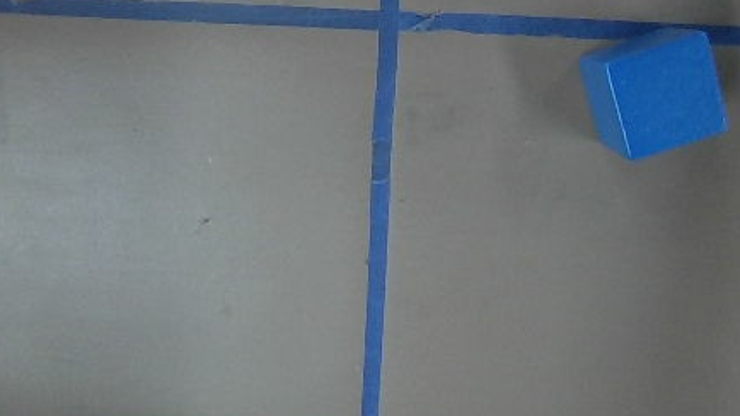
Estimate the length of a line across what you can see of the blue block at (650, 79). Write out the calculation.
Actual size ≈ 5.6 cm
Opposite edges: (638, 38), (671, 149)
Size in the image = √((671 - 638)² + (149 - 38)²) = 116 px
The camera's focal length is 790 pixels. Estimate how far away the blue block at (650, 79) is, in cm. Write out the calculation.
Distance from the camera = focal length · actual size / size in the image = 790 · 5.6 / 116 = 38.1 cm
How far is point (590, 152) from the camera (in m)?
0.426
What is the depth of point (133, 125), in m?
0.414
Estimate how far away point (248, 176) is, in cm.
42.3
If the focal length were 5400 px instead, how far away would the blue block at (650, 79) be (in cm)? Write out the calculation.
Distance from the camera = focal length · actual size / size in the image = 5400 · 5.6 / 116 = 260.7 cm
